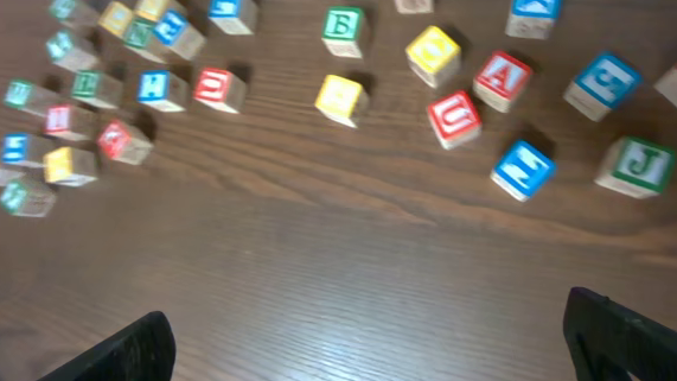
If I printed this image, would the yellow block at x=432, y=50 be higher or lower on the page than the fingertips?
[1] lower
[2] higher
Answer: 2
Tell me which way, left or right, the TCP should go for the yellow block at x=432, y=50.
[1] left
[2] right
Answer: 2
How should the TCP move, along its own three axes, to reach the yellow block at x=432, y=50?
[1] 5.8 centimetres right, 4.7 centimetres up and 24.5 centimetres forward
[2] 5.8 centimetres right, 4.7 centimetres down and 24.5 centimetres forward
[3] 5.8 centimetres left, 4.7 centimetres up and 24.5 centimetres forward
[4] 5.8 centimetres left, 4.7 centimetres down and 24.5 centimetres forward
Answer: 1
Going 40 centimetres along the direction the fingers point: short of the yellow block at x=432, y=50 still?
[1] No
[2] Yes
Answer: 1
